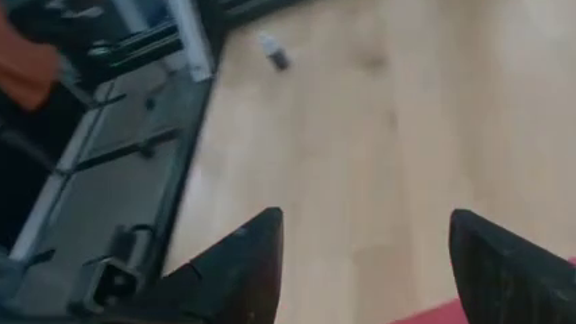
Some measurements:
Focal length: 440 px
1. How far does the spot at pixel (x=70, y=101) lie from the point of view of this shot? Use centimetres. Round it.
271 cm
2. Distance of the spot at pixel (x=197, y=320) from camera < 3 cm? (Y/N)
N
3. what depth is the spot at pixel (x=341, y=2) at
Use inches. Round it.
22 in
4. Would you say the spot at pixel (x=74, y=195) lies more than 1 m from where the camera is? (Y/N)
Y
